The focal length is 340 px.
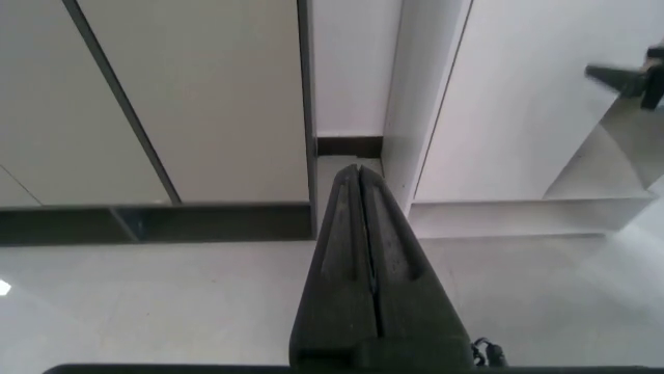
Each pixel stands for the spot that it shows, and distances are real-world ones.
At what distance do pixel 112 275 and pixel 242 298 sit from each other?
0.870ft

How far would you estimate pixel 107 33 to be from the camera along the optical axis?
0.382 m

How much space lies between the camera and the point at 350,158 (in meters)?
0.887

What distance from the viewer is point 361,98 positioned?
752 millimetres

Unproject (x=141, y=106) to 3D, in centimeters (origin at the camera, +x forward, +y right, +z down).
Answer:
(45.2, -25.1, -11.7)

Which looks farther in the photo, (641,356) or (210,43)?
(641,356)

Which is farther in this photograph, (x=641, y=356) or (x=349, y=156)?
(x=349, y=156)

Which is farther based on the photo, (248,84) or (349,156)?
(349,156)

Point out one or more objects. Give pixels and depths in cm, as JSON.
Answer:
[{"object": "floor", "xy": [155, 301], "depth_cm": 63.4}, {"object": "grey cabinet", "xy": [187, 94], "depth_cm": 43.9}]

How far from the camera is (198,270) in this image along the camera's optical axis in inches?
26.59

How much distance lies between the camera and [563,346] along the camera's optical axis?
1.953 feet

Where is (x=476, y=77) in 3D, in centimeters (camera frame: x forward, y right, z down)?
(43.4, 19.0, -15.0)

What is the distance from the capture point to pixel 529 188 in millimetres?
601

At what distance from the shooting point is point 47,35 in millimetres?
383

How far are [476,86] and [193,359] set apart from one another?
2.012 ft

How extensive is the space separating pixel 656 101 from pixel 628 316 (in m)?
0.532

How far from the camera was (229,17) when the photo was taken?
0.369 metres

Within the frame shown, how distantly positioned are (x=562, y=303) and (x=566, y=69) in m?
0.455
